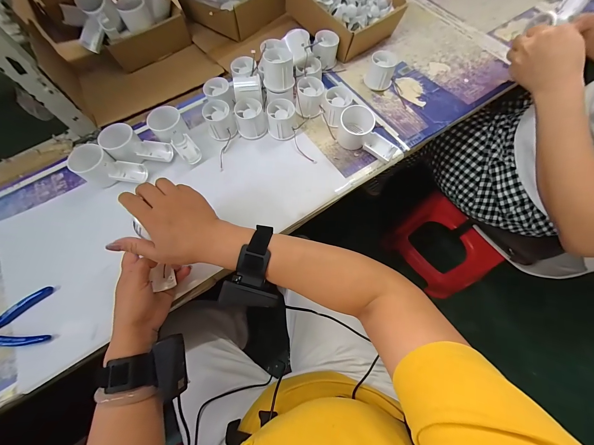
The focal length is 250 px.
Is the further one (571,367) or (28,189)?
(571,367)

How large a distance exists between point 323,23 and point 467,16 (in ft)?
1.302

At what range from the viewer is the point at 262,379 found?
21.36 inches

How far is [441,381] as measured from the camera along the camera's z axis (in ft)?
0.595

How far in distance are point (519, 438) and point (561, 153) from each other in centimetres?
41.3

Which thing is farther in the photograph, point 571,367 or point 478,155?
point 571,367

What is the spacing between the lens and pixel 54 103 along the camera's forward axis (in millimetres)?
464

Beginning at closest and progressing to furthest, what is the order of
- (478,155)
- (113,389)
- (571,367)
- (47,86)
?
(113,389) → (47,86) → (478,155) → (571,367)

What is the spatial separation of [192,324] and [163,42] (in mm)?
664

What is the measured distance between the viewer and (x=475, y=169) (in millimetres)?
598

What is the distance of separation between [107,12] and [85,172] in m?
0.360

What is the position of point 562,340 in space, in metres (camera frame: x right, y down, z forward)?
(0.950, 0.423, 0.910)

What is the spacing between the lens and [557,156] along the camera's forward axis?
0.376m

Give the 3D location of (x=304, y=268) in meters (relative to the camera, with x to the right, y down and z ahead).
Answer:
(0.009, 0.055, 0.302)

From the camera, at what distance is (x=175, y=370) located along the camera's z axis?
1.034 ft

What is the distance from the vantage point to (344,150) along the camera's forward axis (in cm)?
48.3

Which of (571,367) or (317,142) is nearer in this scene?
(317,142)

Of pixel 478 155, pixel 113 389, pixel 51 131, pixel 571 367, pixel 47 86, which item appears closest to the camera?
pixel 113 389

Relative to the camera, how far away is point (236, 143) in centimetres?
49.5

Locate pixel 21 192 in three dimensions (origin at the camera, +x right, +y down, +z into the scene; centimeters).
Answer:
(-51.4, -5.6, 47.6)

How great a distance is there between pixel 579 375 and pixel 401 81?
1.168 m

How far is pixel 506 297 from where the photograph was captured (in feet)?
3.265

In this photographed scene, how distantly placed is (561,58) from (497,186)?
0.259 meters
